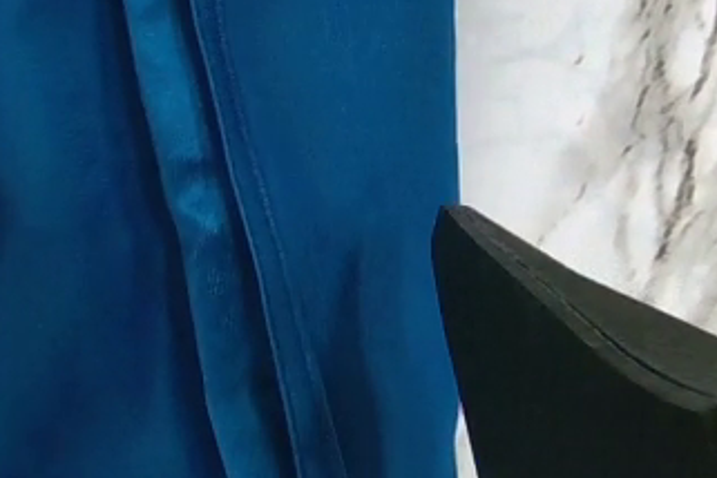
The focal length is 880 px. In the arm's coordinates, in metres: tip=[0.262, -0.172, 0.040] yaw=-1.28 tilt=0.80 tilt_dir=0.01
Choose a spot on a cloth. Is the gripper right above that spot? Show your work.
Cloth: at (204, 403)
Spot straight below the gripper: (184, 218)
Gap right in the picture ≈ 0.006 m
Gap up in the picture ≈ -0.040 m
Picture right, in the arm's axes = (cos(yaw), sin(yaw)) = (cos(-1.28), sin(-1.28)) = (0.287, -0.958)
Picture up, in the arm's axes = (-sin(yaw), cos(yaw)) = (0.958, 0.287)
Move = gap right × picture right + gap up × picture up = 0.006 × (0.287, -0.958) + (-0.040) × (0.958, 0.287) = (-0.037, -0.017) m
Target = tip + move = (0.262, -0.172) + (-0.037, -0.017) = (0.225, -0.189) m
Distance to move = √((-0.037)² + (-0.017)²) = 0.041 m
Lined up (within 0.02 m)? 0.041 ≥ 0.02, so no
